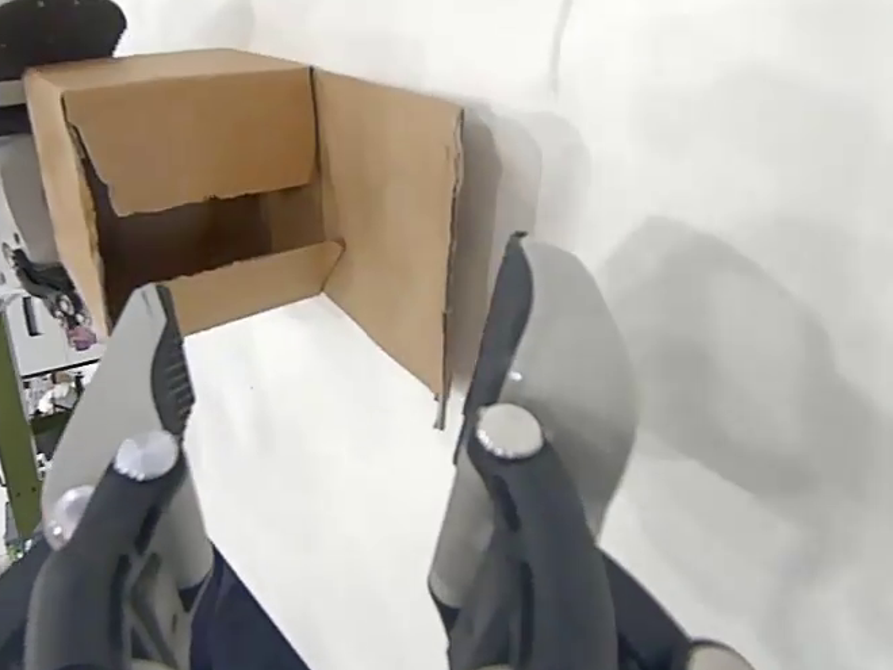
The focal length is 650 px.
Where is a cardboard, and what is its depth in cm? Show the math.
Position in the image: (249, 184)
Edges: (218, 324), (271, 58)
Apparent size = √((271 - 218)² + (324 - 58)²) = 271 px
True size ≈ 8.4 cm
Depth = focal length · true size / apparent size = 650 · 8.4 / 271 = 20.1 cm
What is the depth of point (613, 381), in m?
0.089
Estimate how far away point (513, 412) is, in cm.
8.7
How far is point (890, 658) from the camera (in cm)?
9.0
